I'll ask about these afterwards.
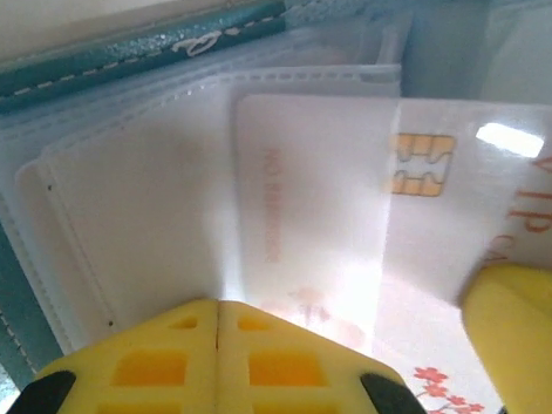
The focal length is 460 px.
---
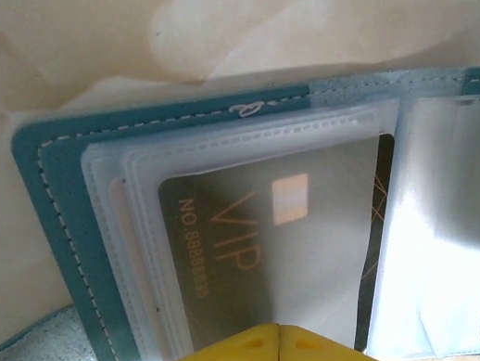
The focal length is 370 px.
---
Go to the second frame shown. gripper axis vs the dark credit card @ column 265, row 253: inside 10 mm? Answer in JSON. {"answer": false}
